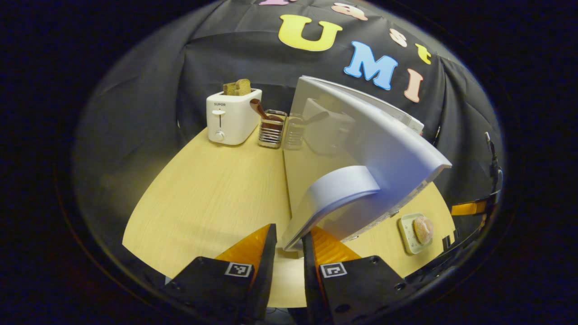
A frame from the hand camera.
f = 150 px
Prompt: which is nearer, the tabletop at (212, 194) or the toaster at (230, 118)
Response: The tabletop

Prompt: which is nearer, the surface at (178, 184) or the door at (361, 149)
Response: The door at (361, 149)

Prompt: which is nearer, the surface at (286, 81) or the handle at (336, 192)
Response: The handle at (336, 192)

Prompt: which is nearer, the surface at (285, 270) or the surface at (292, 148)
Response: The surface at (285, 270)

Prompt: which is nearer, the surface at (334, 152) or the surface at (227, 173)
Response: The surface at (334, 152)

Prompt: Estimate the distance from the camera to the surface at (251, 249).
Response: 0.092 m

